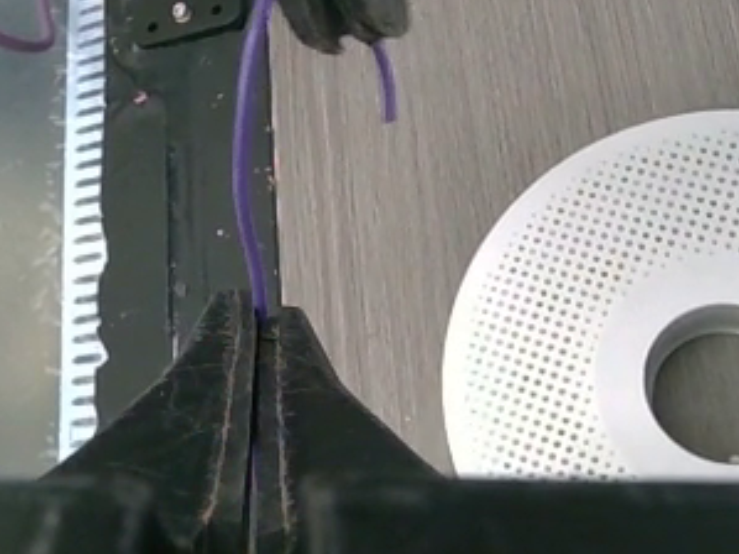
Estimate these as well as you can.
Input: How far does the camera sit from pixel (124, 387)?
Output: About 0.489 m from the camera.
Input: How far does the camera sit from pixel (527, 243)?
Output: About 0.376 m from the camera.
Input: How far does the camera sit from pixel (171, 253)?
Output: About 0.500 m from the camera.
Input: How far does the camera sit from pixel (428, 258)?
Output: About 0.458 m from the camera.
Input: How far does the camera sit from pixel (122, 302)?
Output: About 0.502 m from the camera.
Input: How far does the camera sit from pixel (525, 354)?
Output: About 0.367 m from the camera.
